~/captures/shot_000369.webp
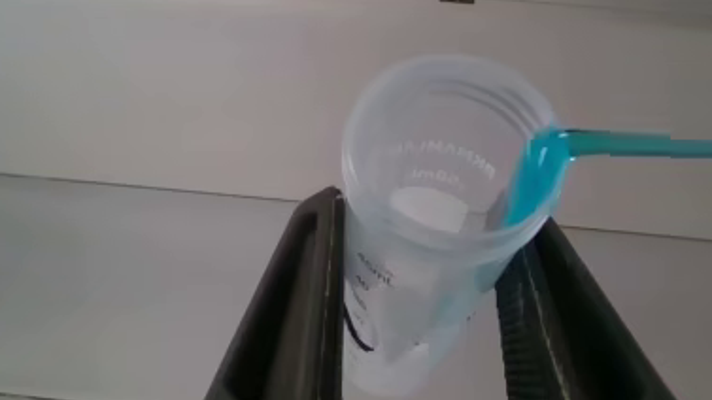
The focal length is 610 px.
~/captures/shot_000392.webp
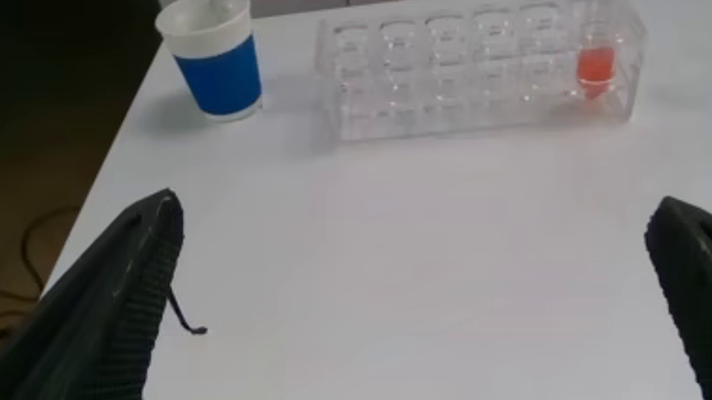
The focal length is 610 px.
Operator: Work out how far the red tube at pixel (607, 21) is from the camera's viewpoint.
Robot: 45 cm
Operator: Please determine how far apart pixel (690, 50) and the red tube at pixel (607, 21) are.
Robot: 14 cm
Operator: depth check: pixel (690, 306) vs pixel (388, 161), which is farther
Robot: Pixel (388, 161)
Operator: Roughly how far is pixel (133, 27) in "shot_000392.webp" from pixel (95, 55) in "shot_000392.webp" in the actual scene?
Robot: 22 cm
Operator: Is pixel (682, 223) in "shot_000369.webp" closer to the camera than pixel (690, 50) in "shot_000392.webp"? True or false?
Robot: False
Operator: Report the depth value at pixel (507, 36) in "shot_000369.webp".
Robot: 78 cm
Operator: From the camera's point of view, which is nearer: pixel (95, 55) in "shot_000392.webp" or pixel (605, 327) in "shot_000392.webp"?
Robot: Pixel (605, 327) in "shot_000392.webp"
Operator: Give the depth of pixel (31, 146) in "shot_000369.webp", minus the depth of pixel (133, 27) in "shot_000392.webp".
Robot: -147 cm
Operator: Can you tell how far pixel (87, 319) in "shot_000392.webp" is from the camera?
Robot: 8 cm
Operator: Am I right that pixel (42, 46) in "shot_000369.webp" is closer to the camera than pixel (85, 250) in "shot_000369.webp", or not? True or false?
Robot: True
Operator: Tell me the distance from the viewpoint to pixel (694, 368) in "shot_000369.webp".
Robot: 101 cm
